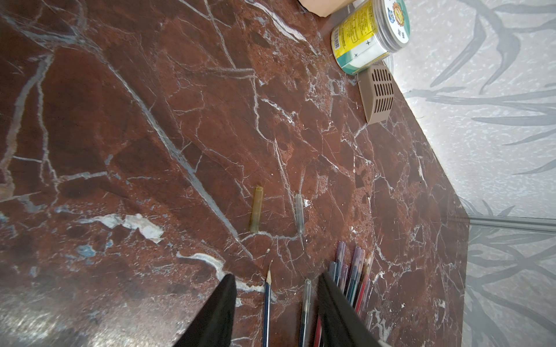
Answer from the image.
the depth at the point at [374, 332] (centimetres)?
33 cm.

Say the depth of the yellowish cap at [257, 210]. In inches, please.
8 in from the camera.

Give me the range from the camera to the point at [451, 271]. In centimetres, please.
Looks like 57 cm.

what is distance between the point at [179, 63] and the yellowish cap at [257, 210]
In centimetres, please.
I get 16 cm.

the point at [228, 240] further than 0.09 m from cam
yes

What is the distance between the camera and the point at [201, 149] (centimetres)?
I'd estimate 19 cm.

